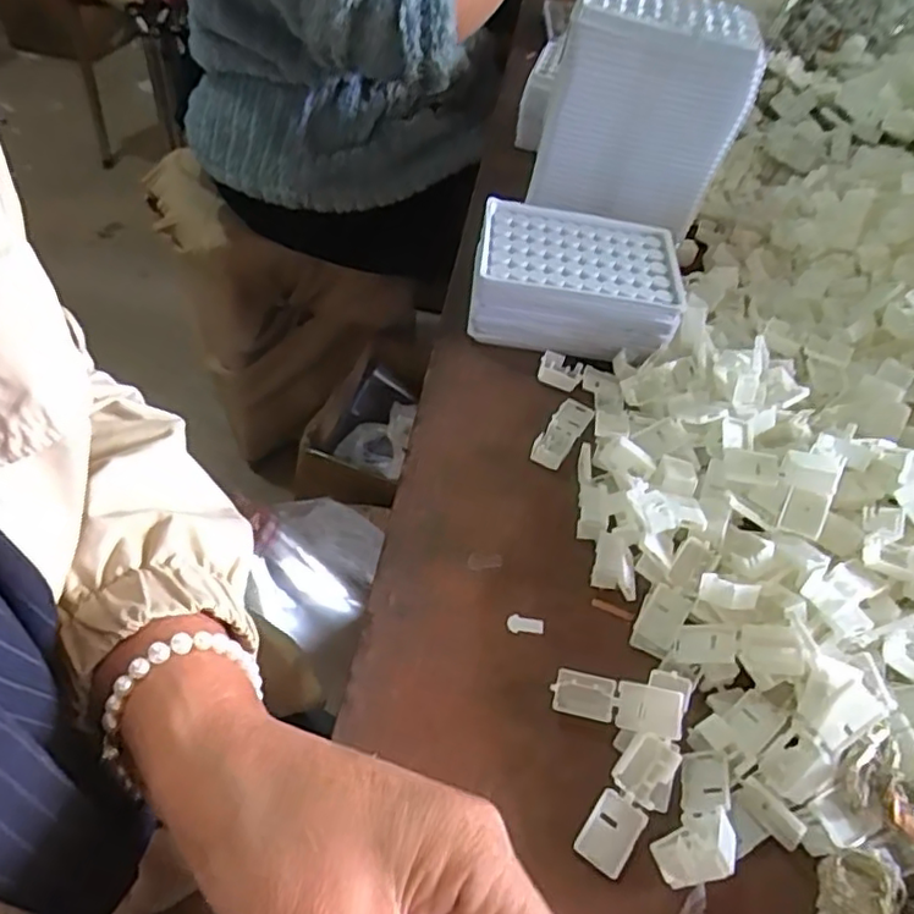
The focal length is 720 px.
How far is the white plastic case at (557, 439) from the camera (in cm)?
42.3
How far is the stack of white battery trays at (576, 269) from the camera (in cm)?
47.5
